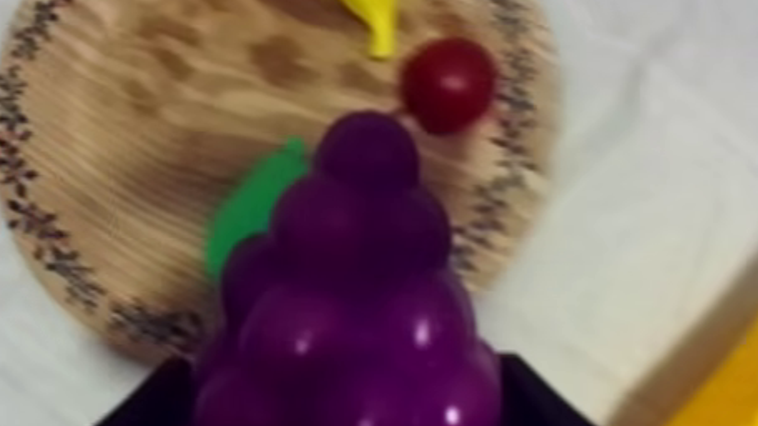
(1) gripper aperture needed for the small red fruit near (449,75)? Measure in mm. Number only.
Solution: 46
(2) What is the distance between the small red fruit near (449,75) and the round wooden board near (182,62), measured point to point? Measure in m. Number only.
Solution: 0.14
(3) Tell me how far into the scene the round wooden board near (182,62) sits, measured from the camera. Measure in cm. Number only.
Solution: 32
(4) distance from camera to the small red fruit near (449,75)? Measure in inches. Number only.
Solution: 11
